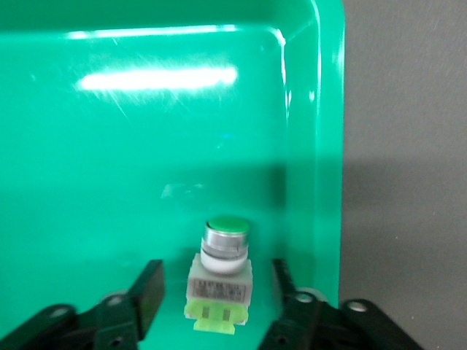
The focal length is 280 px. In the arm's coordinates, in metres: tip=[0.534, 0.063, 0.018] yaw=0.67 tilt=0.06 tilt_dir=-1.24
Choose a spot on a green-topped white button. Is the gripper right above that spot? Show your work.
Green-topped white button: at (222, 255)
Going straight down, the gripper lands at: (217, 284)
Error right in the image ≈ 0.004 m
Error up in the image ≈ 0.020 m
Image right, in the arm's axes = (cos(yaw), sin(yaw)) = (cos(0.67), sin(0.67)) = (0.784, 0.621)
Image up, in the arm's axes = (-sin(yaw), cos(yaw)) = (-0.621, 0.784)
Move = error right · image right + error up · image up = 0.004 · (0.784, 0.621) + 0.020 · (-0.621, 0.784) = (-0.009, 0.018) m
New position = tip + move = (0.534, 0.063) + (-0.009, 0.018) = (0.525, 0.081) m
Distance to move = √((-0.009)² + 0.018²) = 0.02012 m
Lined up (within 0.02 m)? 0.02012 ≥ 0.02, so no
